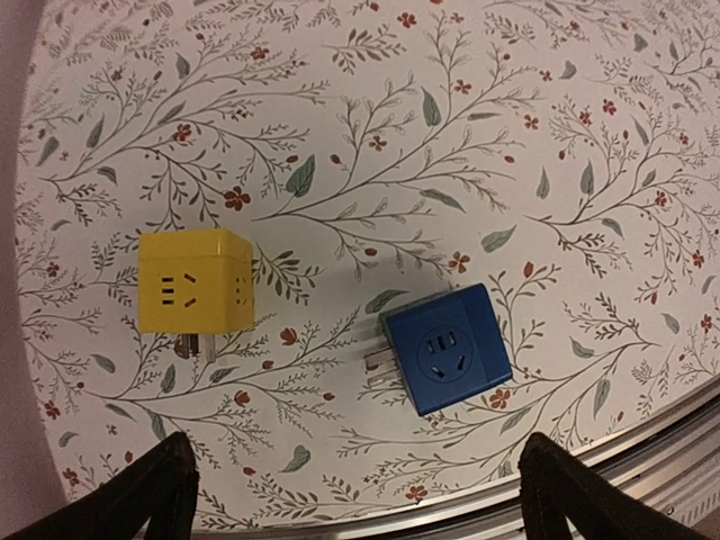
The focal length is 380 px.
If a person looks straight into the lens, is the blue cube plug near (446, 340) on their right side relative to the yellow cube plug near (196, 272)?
No
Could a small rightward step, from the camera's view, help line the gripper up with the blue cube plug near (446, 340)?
Yes
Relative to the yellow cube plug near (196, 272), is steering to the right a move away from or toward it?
Away from
